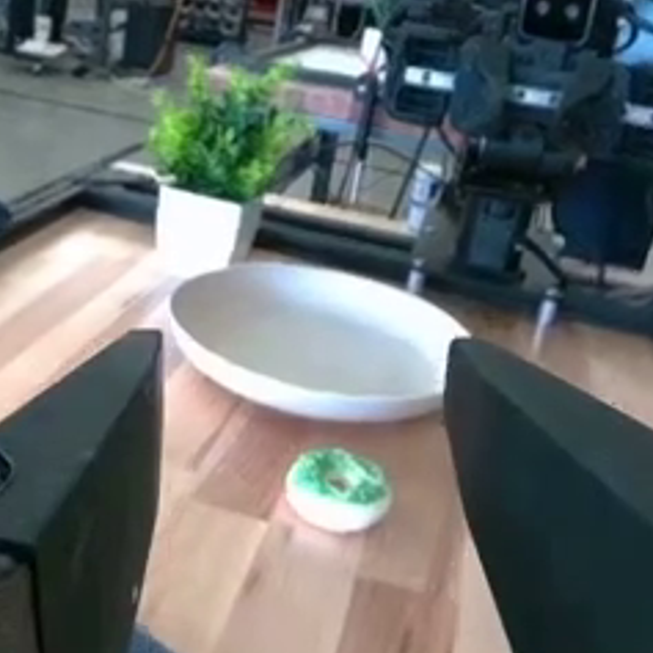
What's the green-white iced donut @ <337, 489>'s width? Tell me briefly. -> Probably around 1.9 in.
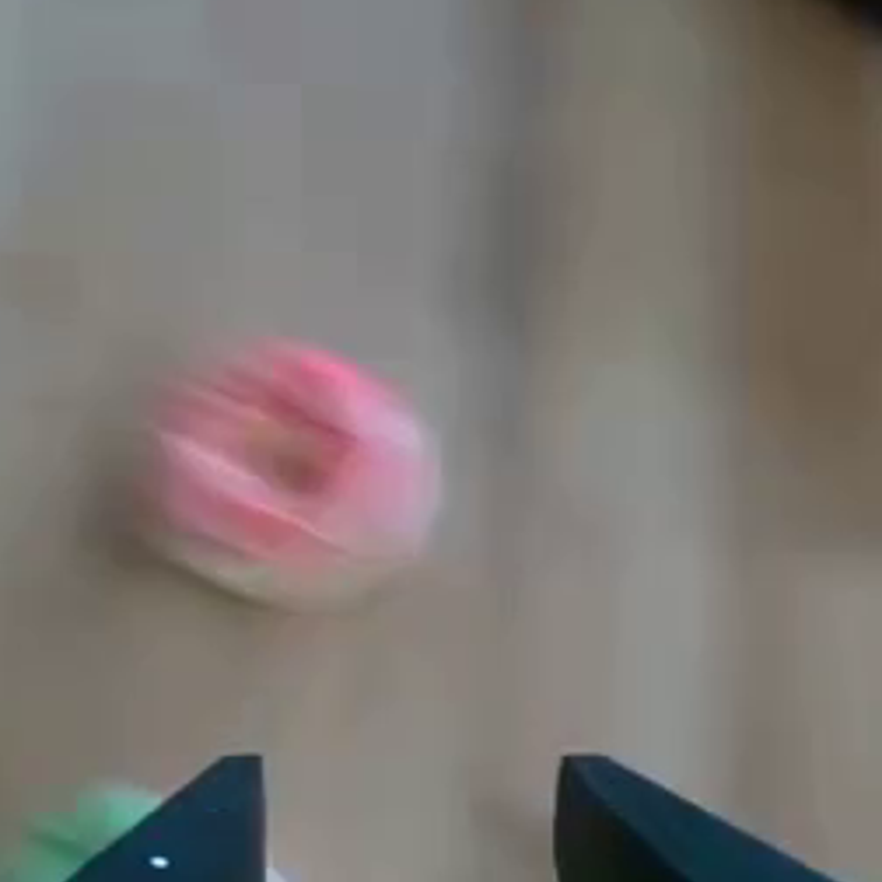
What's the pink donut @ <295, 474>'s width? Tell me briefly. -> Probably around 2.2 in.
